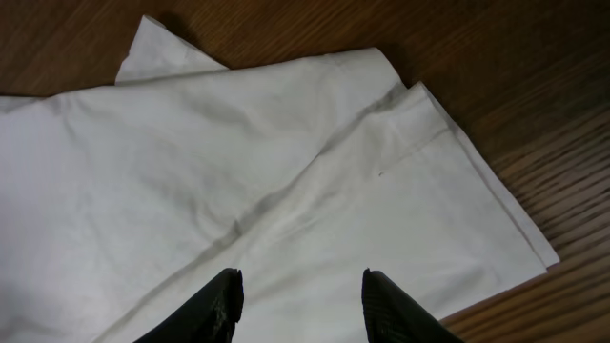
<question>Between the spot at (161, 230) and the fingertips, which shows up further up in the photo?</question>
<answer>the spot at (161, 230)</answer>
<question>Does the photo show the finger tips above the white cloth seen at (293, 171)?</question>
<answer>no</answer>
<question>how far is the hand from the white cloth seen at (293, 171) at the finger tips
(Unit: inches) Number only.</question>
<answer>4.9</answer>
